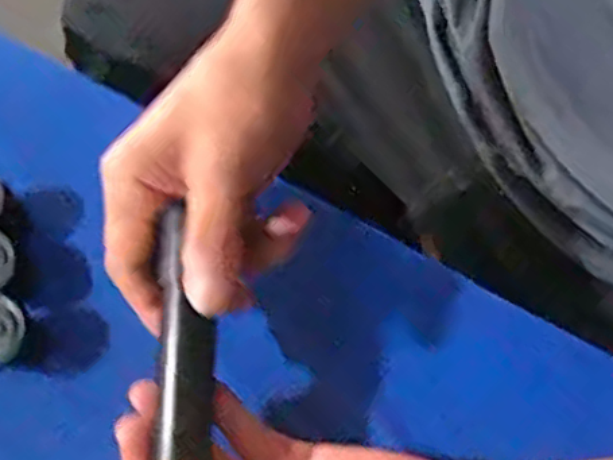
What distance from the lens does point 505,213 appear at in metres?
0.489

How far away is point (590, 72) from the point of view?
373mm

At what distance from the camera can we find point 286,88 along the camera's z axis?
1.168 ft

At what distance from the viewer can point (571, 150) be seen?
0.413 meters

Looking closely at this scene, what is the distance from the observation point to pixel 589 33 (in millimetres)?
362

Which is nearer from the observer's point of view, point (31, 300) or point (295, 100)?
point (295, 100)

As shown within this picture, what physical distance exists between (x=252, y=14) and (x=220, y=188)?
0.087 m

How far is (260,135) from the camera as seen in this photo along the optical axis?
1.128 feet

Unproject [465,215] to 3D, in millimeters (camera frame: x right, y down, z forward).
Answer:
(100, -9, 488)

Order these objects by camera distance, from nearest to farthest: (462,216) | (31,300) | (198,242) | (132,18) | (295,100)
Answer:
(198,242) < (295,100) < (31,300) < (462,216) < (132,18)

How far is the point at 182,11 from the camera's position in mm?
626

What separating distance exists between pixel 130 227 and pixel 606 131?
232 millimetres

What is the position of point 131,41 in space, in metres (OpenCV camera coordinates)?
(-0.132, -0.142, 0.605)

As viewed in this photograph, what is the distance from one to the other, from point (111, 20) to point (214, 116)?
302 millimetres

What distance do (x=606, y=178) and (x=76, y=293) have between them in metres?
0.287

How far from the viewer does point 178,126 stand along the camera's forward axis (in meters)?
0.337

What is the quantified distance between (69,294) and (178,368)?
12.2 cm

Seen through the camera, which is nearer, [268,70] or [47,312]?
[268,70]

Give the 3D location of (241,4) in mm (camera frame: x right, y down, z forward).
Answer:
(-29, -102, 363)

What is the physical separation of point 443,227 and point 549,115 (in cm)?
10.2

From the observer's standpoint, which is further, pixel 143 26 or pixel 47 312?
pixel 143 26

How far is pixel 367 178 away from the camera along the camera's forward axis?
0.487 m

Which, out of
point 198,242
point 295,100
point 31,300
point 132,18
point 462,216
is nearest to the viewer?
point 198,242
